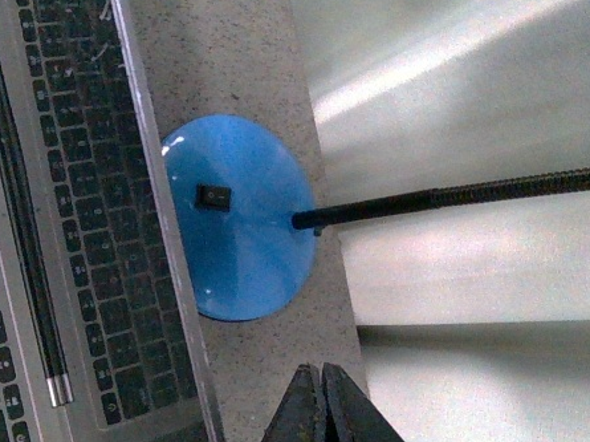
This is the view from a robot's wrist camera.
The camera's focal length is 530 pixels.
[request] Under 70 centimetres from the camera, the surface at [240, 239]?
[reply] Yes
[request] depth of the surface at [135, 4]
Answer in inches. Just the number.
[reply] 13.6
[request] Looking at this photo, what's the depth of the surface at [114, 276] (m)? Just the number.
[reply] 0.284
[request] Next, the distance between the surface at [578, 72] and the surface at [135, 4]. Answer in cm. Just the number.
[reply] 26.6
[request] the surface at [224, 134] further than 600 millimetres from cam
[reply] No
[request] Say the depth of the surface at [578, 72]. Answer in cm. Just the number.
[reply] 30.0
